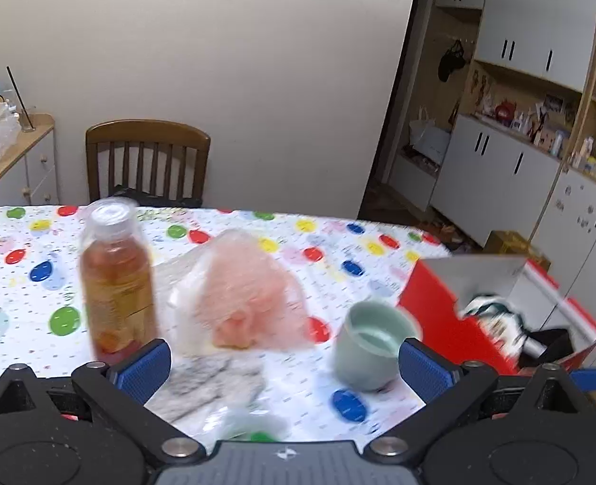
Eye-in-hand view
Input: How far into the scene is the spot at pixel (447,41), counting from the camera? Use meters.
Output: I'd say 2.574 metres.
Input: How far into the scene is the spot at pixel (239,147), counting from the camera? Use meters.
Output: The depth is 1.238 metres.
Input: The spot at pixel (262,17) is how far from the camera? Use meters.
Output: The camera is 1.014 metres from the spot at pixel (262,17).
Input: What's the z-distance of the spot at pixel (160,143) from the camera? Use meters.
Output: Approximately 1.083 metres.
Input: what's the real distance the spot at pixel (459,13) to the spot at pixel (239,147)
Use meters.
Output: Roughly 2.424 metres in a straight line.
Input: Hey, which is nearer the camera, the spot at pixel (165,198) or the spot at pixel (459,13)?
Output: The spot at pixel (165,198), by the look of it.
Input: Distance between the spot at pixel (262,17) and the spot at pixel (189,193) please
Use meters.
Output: About 0.662 metres, straight-line.
